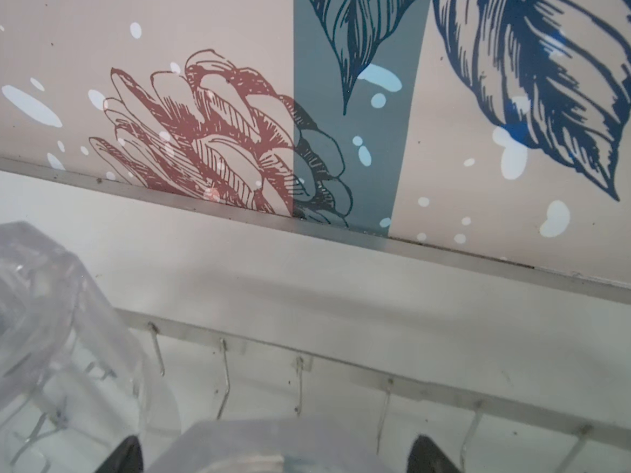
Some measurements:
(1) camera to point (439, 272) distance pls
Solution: 27.9 cm
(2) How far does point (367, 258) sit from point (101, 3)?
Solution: 27.4 cm
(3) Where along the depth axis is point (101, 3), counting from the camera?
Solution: 26.7 cm
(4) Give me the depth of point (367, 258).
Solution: 28.6 cm
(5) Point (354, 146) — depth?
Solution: 29.1 cm
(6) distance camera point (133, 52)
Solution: 28.5 cm
